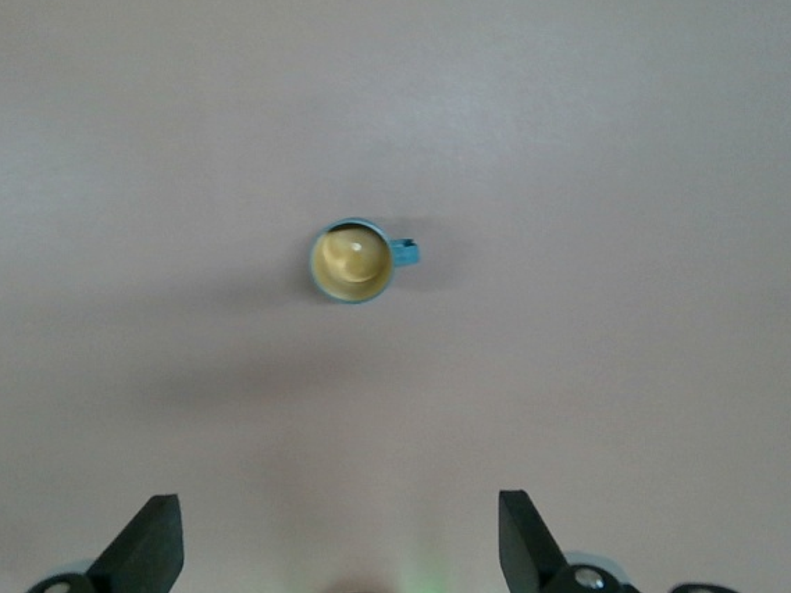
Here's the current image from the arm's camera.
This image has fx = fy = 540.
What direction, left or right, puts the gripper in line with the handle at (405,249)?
Right
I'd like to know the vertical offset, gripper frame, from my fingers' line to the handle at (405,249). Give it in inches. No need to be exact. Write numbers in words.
Three inches up
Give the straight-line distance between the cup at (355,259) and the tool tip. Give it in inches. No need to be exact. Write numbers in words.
Eighteen inches
